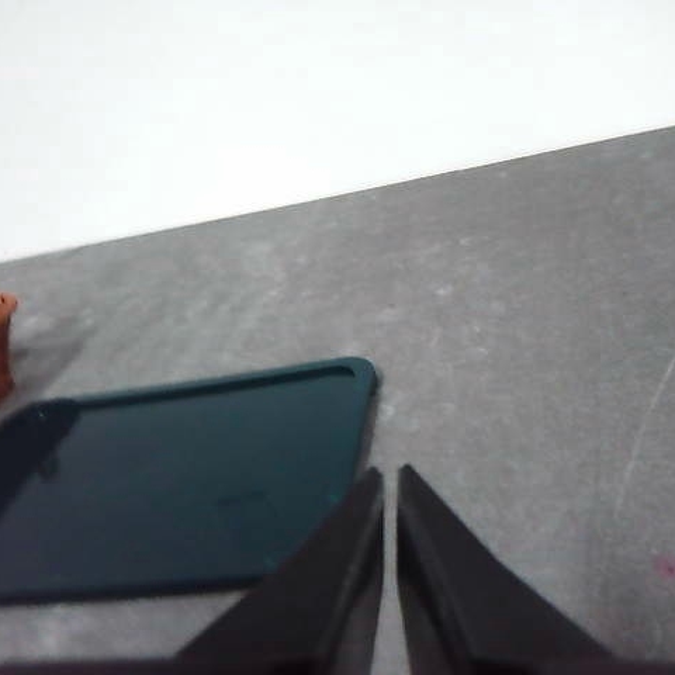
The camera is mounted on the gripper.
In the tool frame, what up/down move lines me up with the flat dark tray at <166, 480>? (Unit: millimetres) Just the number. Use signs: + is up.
-129
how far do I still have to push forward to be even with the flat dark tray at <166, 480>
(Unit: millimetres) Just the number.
194
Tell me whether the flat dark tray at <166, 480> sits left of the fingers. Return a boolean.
true
